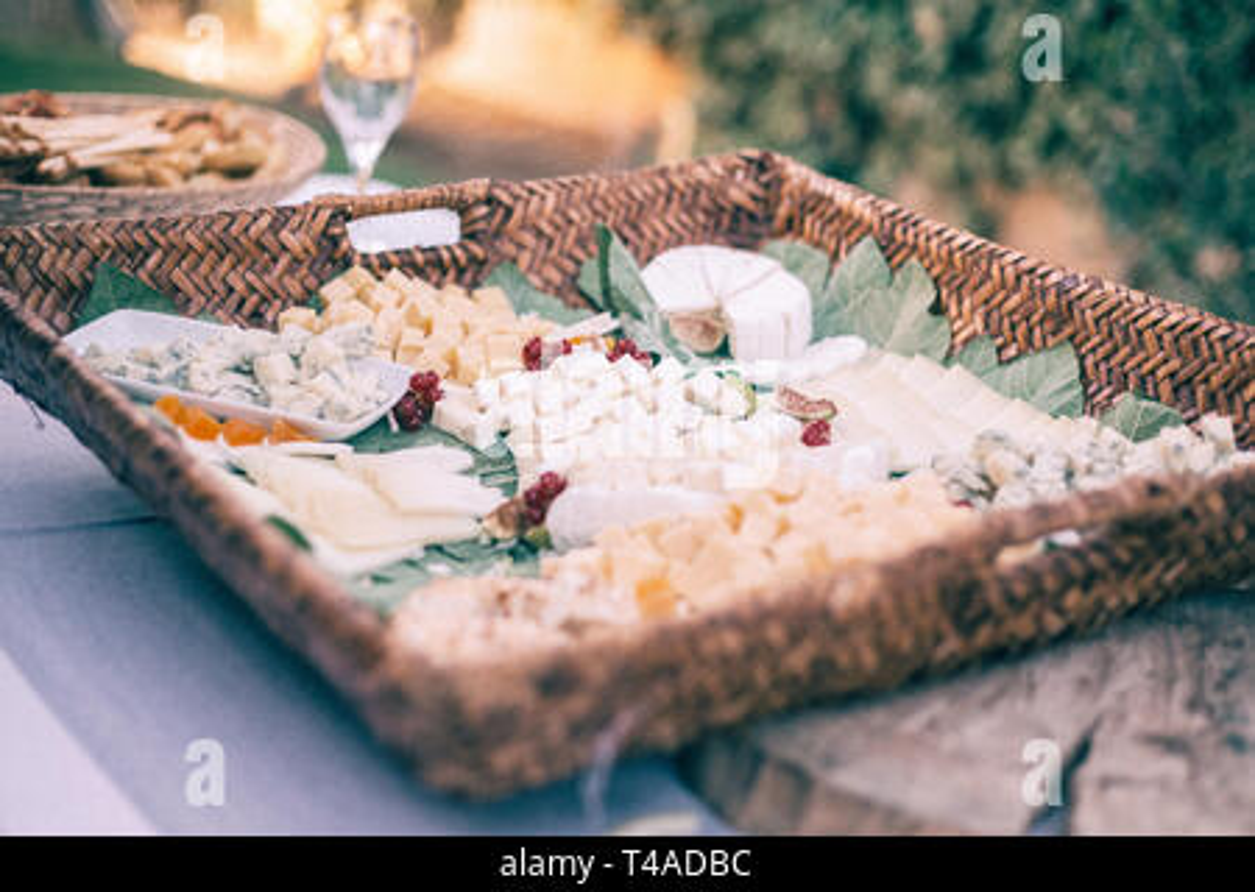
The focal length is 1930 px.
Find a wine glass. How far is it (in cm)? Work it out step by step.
Position in the image: (369, 82)
Opposite edges: (358, 190), (375, 12)
Size in the image = sqrt((375 - 358)^2 + (190 - 12)^2) = 179 px
Real size: about 12.3 cm
Depth = focal length * real size / size in the image = 1930 * 12.3 / 179 = 132.6 cm
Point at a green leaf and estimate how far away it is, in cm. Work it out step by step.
Position in the image: (439, 567)
Opposite edges: (350, 592), (534, 550)
Size in the image = sqrt((534 - 350)^2 + (592 - 550)^2) = 189 px
Real size: about 9.5 cm
Depth = focal length * real size / size in the image = 1930 * 9.5 / 189 = 97.0 cm
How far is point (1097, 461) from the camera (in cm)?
101.5
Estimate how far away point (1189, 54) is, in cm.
173.9
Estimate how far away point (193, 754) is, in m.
0.873
